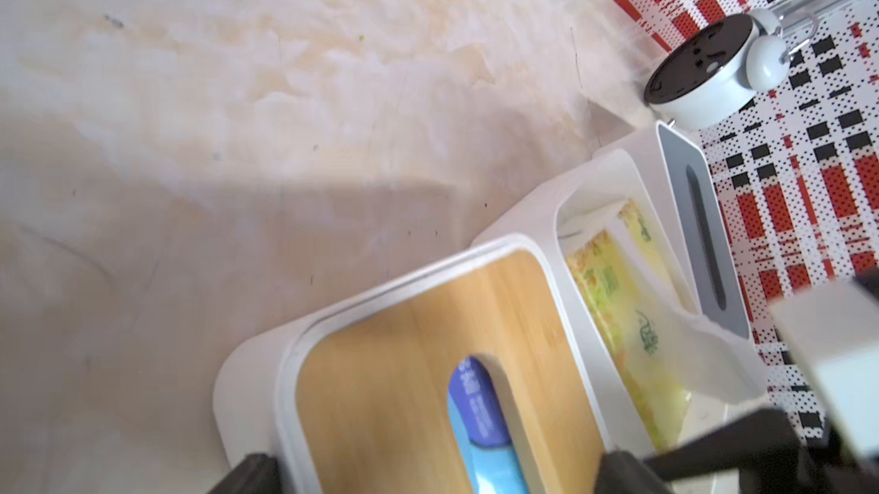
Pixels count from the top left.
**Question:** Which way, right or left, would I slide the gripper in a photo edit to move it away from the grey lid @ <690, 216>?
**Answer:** Left

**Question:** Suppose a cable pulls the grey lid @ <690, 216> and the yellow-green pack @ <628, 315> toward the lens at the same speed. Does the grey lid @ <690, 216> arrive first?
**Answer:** No

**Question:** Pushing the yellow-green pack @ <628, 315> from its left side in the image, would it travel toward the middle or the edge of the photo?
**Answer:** The edge

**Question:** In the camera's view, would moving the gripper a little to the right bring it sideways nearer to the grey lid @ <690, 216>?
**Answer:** Yes

